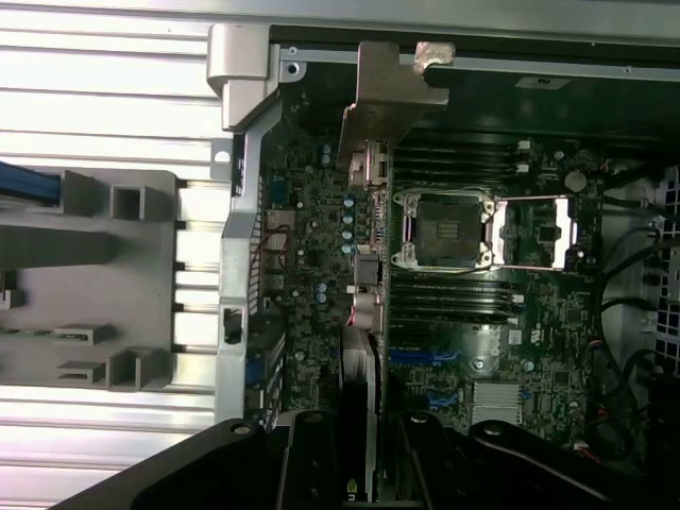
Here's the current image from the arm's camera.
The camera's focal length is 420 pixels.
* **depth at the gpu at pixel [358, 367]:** 13.5 cm
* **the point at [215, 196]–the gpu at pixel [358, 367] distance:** 30.8 cm
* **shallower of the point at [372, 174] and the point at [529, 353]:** the point at [372, 174]
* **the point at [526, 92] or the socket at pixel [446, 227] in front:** the point at [526, 92]
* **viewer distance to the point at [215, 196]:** 39.9 cm
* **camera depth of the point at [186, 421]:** 40.5 cm
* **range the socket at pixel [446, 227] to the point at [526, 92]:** 13.4 cm
